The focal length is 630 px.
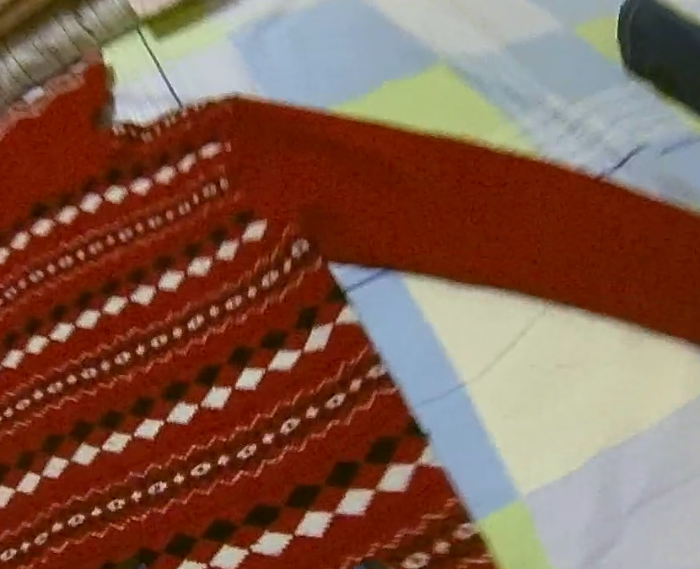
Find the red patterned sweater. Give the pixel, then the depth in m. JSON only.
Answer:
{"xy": [120, 377], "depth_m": 0.379}

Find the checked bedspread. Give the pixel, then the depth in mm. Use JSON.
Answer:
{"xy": [626, 445], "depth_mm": 309}

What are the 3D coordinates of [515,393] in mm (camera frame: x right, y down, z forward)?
(91, 56, 338)

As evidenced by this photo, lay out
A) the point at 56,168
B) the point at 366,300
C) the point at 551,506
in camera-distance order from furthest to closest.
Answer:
the point at 56,168 → the point at 366,300 → the point at 551,506

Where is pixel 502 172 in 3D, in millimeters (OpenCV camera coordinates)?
(105, -79, 431)

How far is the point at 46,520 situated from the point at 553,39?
0.55 meters

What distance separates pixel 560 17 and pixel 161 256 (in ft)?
1.38

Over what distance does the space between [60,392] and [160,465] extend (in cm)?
9.7

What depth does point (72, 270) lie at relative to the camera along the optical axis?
444 millimetres

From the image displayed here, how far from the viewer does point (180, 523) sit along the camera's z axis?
313 millimetres

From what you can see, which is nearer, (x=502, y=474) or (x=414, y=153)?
(x=502, y=474)

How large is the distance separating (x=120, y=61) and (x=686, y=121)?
52.5cm

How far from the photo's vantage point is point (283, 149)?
0.47 meters

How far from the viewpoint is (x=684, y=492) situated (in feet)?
0.94

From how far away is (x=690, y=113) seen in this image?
1.487ft

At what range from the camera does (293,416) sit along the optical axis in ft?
1.12

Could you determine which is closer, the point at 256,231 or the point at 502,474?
the point at 502,474

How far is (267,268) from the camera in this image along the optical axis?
1.330ft

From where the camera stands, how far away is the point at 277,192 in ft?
1.45
